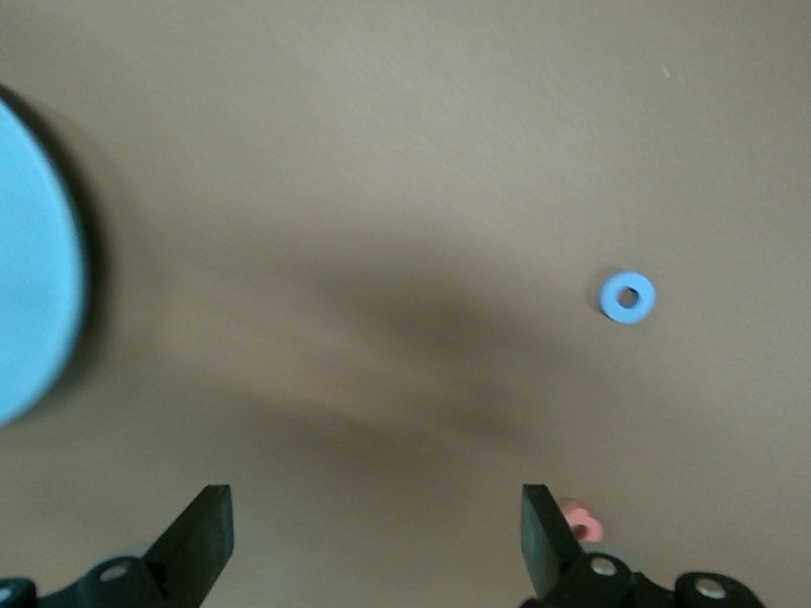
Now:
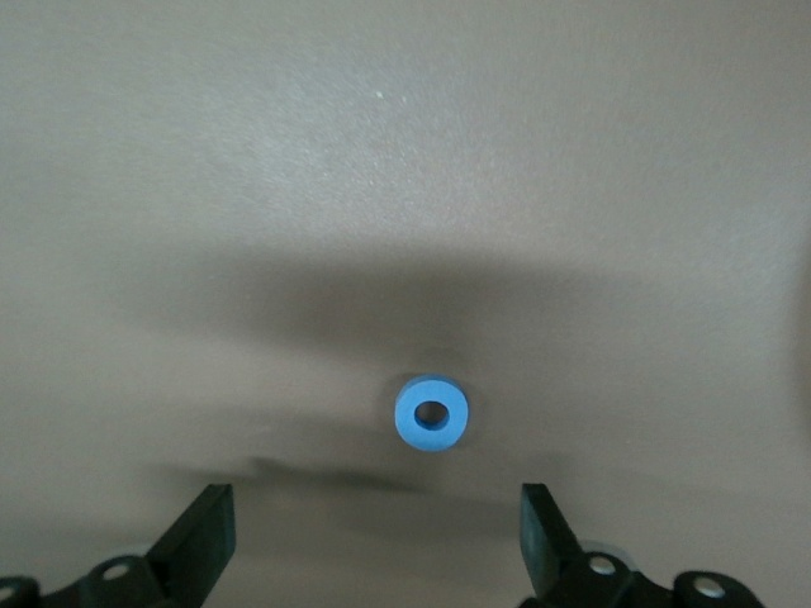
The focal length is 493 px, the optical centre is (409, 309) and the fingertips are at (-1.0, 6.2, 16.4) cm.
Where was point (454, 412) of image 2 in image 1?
[643, 295]
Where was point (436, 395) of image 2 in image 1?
[633, 283]
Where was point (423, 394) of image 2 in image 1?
[625, 281]
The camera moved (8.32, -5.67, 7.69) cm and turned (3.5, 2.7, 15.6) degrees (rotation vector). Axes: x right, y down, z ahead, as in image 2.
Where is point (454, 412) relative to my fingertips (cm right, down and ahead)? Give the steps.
Match in image 1: (643, 295)
Lens distortion: small
Corrected for the turn = (643, 295) rotated by (-3.5, -2.7, -15.6) degrees = (607, 267)
Disparity in x = 607 − 454 = 153 px
Pixels from centre = 607 − 409 = 198 px
Depth = (focal length × move right − pixels from centre × move ahead) ÷ disparity = (493 × 8.32 − 198 × 7.69) ÷ 153 = (4101.76 − 1522.62) ÷ 153 = 2579.14 ÷ 153 = 16.9 cm
Right of the camera = (x − centre x) × depth ÷ focal length = (454 − 409) × 16.9 ÷ 493 = 1.5 cm
Down from the camera = (y − centre y) × depth ÷ focal length = (412 − 309) × 16.9 ÷ 493 = 3.5 cm
Offset = (right, down, depth) − fingertips = (1.5, 3.5, 16.9) − (-1.0, 6.2, 16.4) = (2.5, -2.7, 0.5) cm
Between the fingers? no
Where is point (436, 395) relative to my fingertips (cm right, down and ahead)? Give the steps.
Match in image 1: (633, 283)
Lens distortion: small
Corrected for the turn = (633, 283) rotated by (-3.5, -2.7, -15.6) degrees = (594, 258)
Disparity in x = 594 − 436 = 158 px
Pixels from centre = 594 − 409 = 185 px
Depth = (focal length × move right − pixels from centre × move ahead) ÷ disparity = (493 × 8.32 − 185 × 7.69) ÷ 158 = (4101.76 − 1422.65) ÷ 158 = 2679.11 ÷ 158 = 17.0 cm
Right of the camera = (x − centre x) × depth ÷ focal length = (436 − 409) × 17.0 ÷ 493 = 0.9 cm
Down from the camera = (y − centre y) × depth ÷ focal length = (395 − 309) × 17.0 ÷ 493 = 3.0 cm
Offset = (right, down, depth) − fingertips = (0.9, 3.0, 17.0) − (-1.0, 6.2, 16.4) = (1.9, -3.2, 0.6) cm
Between the fingers? no
